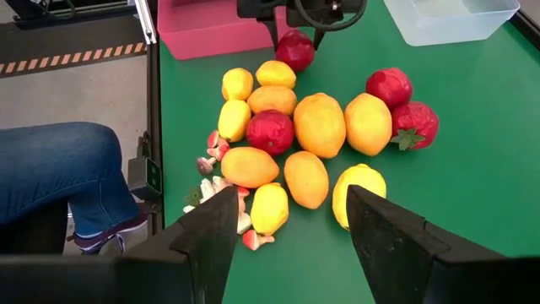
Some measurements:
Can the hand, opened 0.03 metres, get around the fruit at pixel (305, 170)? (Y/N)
N
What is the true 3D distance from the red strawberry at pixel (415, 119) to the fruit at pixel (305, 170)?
roughly 0.181 metres
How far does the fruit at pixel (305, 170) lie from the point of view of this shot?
roughly 0.365 metres
